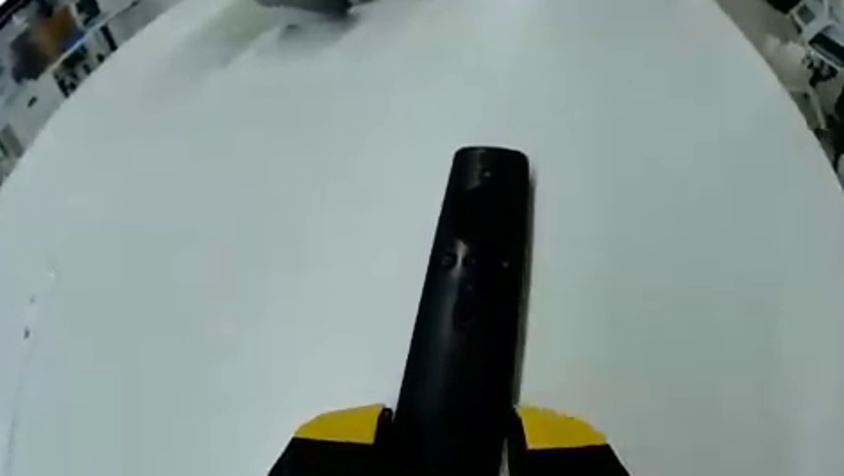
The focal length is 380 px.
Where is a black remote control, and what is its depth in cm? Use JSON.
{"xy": [467, 314], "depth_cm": 12.1}
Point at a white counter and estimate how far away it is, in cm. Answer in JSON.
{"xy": [185, 296], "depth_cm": 15.5}
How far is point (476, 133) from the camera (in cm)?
20.5
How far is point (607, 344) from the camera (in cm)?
12.9
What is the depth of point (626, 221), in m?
0.162
